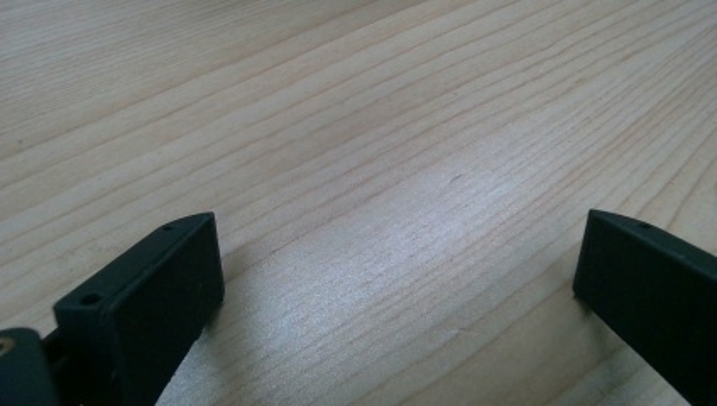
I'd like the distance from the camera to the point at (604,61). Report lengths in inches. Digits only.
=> 5.0
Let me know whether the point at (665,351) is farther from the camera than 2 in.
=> yep
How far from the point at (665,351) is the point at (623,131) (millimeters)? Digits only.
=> 73
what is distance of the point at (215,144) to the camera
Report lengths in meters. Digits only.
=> 0.112
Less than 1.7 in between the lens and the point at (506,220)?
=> nope
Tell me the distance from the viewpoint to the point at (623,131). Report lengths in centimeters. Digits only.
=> 11.3
